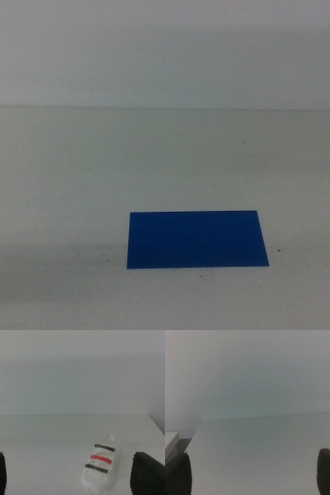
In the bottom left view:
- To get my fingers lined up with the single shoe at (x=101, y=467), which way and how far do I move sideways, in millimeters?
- 69 millimeters right, approximately.
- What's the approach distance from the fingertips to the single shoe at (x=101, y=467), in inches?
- The single shoe at (x=101, y=467): 8.0 inches.
